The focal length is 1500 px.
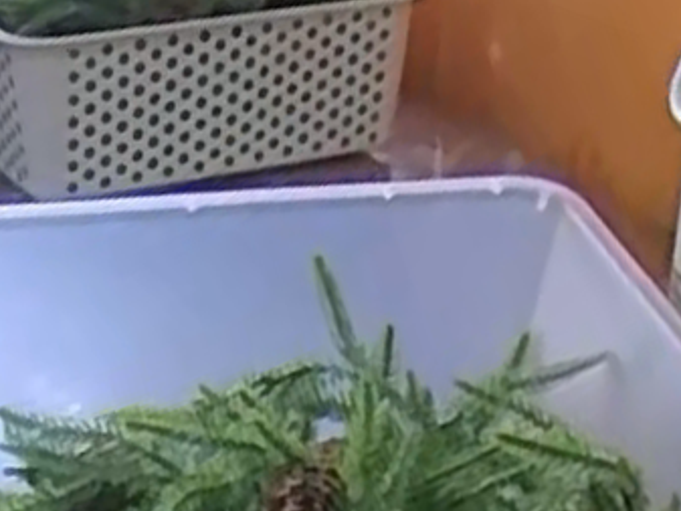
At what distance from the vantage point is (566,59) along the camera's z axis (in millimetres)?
1319

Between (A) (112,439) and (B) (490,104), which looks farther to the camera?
(B) (490,104)

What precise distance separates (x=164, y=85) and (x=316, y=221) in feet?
1.410

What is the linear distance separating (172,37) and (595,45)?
1.575 ft

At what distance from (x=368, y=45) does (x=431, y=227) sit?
47.1 centimetres

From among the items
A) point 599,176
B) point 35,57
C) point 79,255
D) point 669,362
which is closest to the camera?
point 79,255

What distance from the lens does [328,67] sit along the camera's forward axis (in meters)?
1.028

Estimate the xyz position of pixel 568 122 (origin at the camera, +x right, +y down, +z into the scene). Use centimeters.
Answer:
(19.6, -11.5, 132.9)

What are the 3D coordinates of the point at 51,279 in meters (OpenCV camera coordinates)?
(-0.107, 0.009, 0.552)

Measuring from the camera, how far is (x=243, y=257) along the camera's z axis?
22.28 inches

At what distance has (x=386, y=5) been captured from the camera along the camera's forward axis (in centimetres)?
103.1

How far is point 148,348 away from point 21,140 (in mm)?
443

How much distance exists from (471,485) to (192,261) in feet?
0.450

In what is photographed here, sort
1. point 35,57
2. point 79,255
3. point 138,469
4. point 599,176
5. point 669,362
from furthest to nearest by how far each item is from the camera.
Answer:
point 599,176
point 35,57
point 669,362
point 79,255
point 138,469

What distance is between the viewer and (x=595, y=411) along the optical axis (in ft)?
1.832

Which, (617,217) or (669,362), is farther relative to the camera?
(617,217)

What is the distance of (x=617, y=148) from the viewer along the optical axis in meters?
1.341

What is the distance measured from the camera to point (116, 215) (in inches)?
21.46

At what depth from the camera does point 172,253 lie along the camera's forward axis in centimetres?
55.6

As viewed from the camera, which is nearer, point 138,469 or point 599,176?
point 138,469

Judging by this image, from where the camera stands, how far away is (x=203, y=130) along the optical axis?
1011 millimetres

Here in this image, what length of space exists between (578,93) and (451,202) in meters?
0.771

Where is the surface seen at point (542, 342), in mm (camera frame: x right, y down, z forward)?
(80, 35, 611)
